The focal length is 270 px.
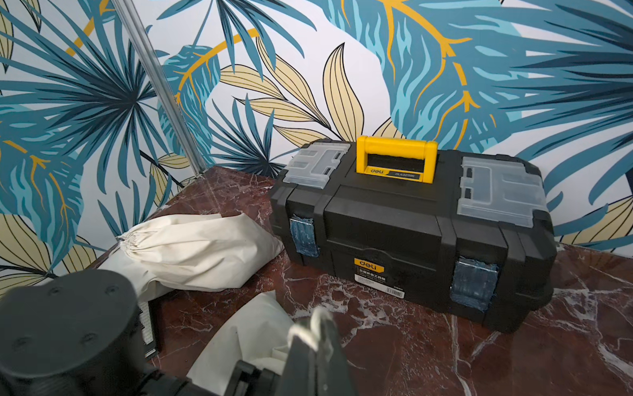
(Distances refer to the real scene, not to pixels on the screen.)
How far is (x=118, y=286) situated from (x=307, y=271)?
41.4 cm

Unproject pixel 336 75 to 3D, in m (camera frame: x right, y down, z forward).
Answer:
(0.041, -0.236, 0.543)

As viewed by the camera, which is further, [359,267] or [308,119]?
[308,119]

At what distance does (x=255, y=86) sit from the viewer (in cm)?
65.0

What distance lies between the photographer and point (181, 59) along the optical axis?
0.705m

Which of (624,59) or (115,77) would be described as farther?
(115,77)

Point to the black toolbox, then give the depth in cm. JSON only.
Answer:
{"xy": [414, 234], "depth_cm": 37.2}

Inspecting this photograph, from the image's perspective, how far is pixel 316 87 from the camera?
578 mm

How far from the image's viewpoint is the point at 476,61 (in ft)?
1.402

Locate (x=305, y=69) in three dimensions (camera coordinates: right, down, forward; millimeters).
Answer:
(-24, -258, 566)

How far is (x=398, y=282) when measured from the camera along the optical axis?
1.471 feet

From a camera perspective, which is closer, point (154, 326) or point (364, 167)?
point (364, 167)

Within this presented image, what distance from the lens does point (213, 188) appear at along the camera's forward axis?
2.714ft

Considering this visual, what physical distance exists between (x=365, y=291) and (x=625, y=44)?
0.492 m

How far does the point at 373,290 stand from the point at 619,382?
32.0 cm

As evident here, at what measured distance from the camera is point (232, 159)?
2.806 ft

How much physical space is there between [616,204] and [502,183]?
0.834 feet

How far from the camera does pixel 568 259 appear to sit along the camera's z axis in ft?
1.599

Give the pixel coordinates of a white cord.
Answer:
(302, 335)
